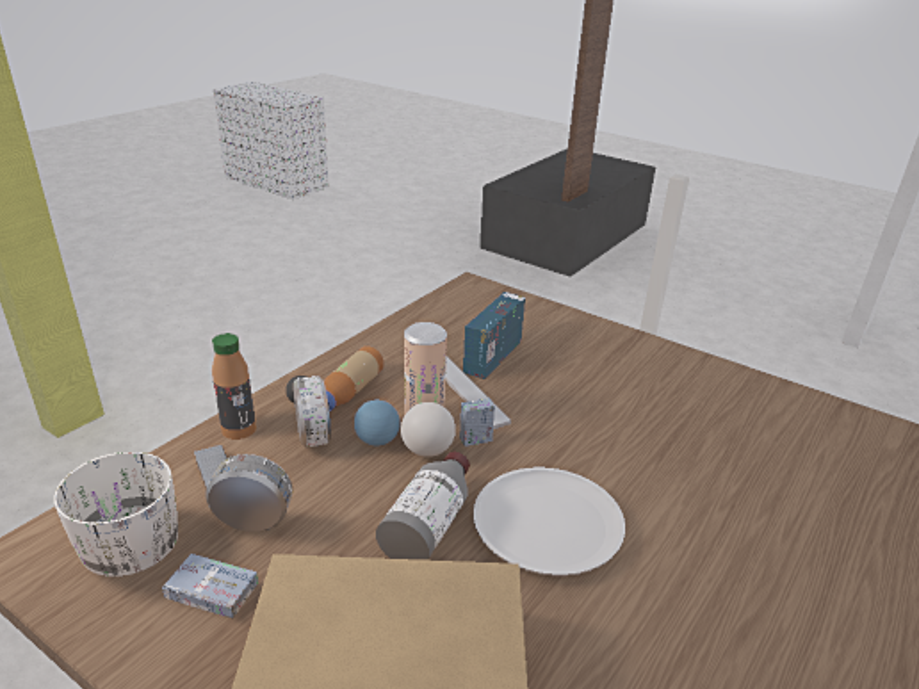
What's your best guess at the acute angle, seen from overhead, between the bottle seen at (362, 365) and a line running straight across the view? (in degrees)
65 deg.
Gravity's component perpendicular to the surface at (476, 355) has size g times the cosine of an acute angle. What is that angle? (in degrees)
89 deg.
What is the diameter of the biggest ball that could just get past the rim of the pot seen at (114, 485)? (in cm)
10 cm.
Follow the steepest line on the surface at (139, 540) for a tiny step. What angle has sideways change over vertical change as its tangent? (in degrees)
4 deg.
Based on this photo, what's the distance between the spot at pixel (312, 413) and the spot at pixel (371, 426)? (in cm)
7 cm.
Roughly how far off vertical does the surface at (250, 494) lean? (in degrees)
0 deg.
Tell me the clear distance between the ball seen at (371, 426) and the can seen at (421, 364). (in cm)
2 cm.
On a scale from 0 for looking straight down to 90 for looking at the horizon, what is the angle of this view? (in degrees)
60 deg.
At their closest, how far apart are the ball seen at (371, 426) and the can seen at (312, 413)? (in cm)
3 cm.
